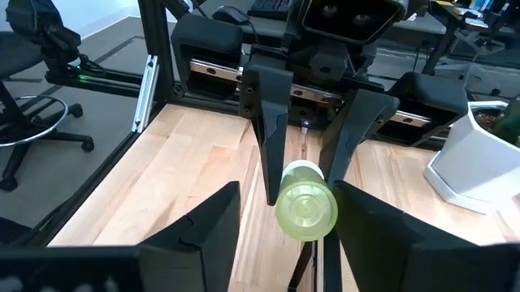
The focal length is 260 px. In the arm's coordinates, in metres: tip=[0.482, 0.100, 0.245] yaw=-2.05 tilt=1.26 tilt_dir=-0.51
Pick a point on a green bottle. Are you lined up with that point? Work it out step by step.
Green bottle: at (305, 202)
Going straight down, the gripper lands at: (290, 191)
Error right in the image ≈ 0.002 m
Error up in the image ≈ -0.017 m
Image right, in the arm's axes = (cos(yaw), sin(yaw)) = (cos(-2.05), sin(-2.05)) = (-0.461, -0.887)
Image up, in the arm's axes = (-sin(yaw), cos(yaw)) = (0.887, -0.461)
Move = error right × image right + error up × image up = 0.002 × (-0.461, -0.887) + (-0.017) × (0.887, -0.461) = (-0.016, 0.006) m
New position = tip + move = (0.482, 0.100) + (-0.016, 0.006) = (0.466, 0.106) m
Distance to move = √((-0.016)² + 0.006²) = 0.017 m
Lined up (within 0.02 m)? 0.017 < 0.02, so yes
